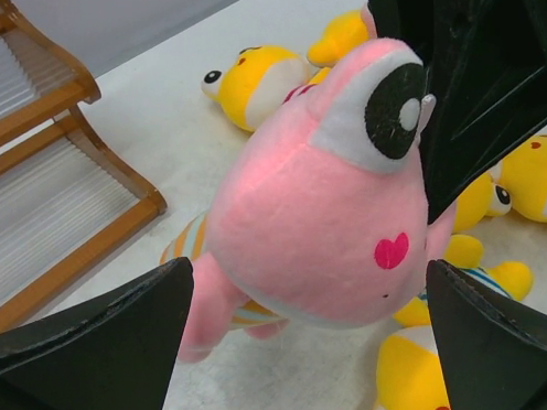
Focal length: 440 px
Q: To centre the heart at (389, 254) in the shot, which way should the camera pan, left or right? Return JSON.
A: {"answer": "right"}
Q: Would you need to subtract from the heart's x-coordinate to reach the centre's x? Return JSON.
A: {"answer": "yes"}
